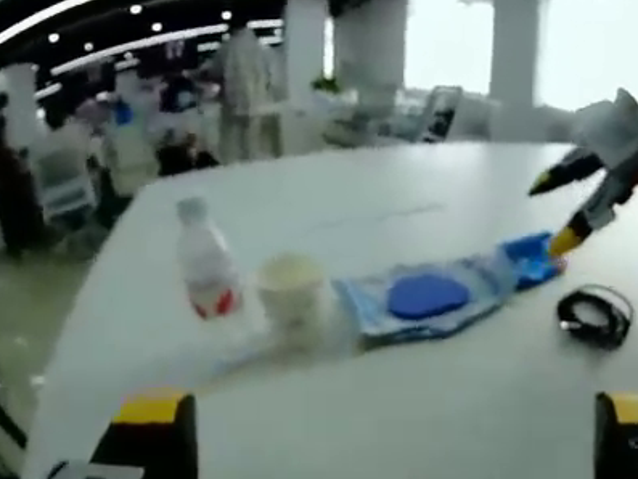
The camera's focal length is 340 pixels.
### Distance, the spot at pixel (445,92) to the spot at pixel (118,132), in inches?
Roughly 129.8 inches.

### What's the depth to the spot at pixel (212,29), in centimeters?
That's 495.9 centimeters.

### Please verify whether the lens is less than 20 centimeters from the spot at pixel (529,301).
No

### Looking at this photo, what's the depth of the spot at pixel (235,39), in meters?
Looks like 2.332 meters.

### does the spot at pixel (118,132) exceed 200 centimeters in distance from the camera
Yes

